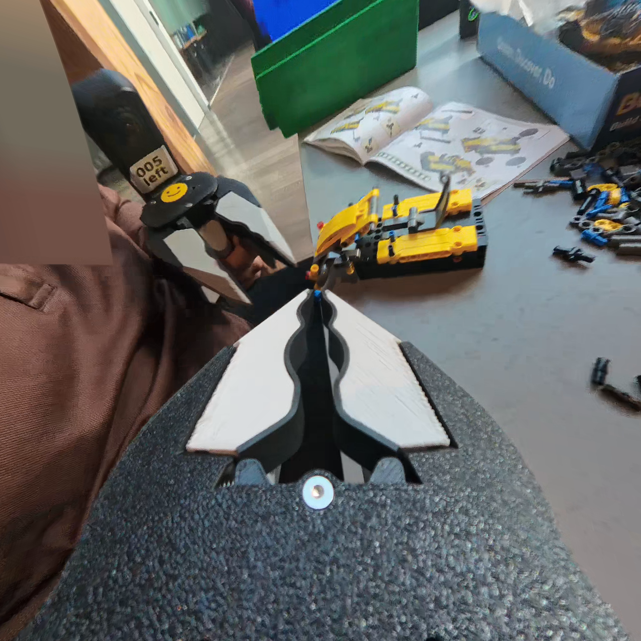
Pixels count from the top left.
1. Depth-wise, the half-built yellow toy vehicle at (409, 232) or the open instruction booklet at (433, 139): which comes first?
the half-built yellow toy vehicle
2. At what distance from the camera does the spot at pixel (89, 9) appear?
60.9 cm
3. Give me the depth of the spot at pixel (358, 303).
24.7 cm
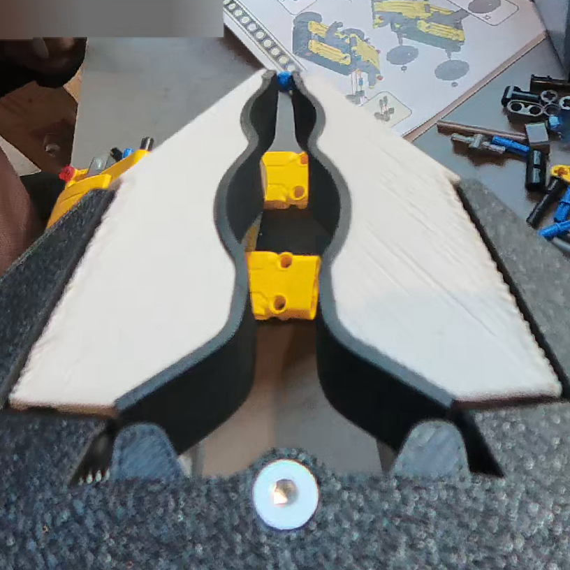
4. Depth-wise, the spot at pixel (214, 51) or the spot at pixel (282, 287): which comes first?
the spot at pixel (282, 287)
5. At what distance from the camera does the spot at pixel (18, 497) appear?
6.3 cm
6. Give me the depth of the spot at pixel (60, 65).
37.3 cm
